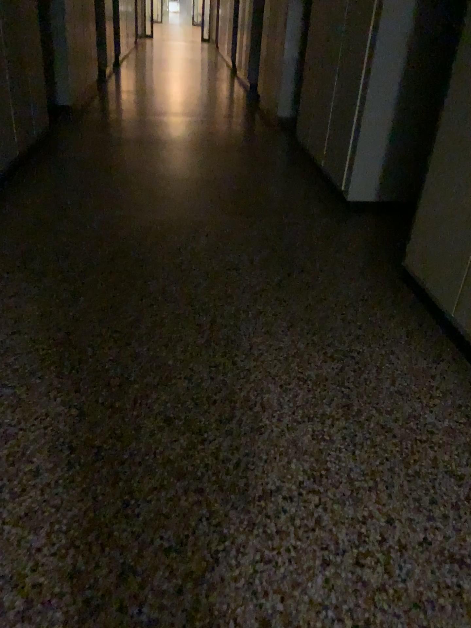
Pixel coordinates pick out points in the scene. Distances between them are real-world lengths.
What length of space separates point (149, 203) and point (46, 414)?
2.36 meters

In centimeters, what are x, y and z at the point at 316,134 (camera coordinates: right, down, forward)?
(75, -158, 479)

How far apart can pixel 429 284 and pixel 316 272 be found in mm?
664

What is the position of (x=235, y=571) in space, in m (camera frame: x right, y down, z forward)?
(0.00, 0.72, 1.43)

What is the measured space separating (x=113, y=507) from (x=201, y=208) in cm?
272

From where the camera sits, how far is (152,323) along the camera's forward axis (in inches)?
98.3

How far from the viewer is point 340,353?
2389mm

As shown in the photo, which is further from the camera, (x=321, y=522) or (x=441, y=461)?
(x=441, y=461)

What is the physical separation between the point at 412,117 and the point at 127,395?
2.92 m

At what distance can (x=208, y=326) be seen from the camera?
2512 mm

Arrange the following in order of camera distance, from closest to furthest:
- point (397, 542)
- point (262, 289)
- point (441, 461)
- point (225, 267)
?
point (397, 542), point (441, 461), point (262, 289), point (225, 267)

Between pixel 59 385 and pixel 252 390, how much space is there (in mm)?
772

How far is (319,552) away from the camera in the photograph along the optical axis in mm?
1500

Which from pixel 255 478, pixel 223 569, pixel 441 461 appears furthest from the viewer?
pixel 441 461

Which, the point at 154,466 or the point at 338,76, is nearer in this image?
the point at 154,466

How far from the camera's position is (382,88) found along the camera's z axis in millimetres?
3600

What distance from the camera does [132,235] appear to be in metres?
3.41

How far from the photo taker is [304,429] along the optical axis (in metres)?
1.94

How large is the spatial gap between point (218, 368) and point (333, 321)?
0.71 meters

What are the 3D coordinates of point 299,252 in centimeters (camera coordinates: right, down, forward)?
(41, -35, 334)

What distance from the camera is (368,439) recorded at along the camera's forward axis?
191 centimetres

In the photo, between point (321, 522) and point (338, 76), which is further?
point (338, 76)

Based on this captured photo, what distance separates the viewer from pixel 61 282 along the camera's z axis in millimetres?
2799
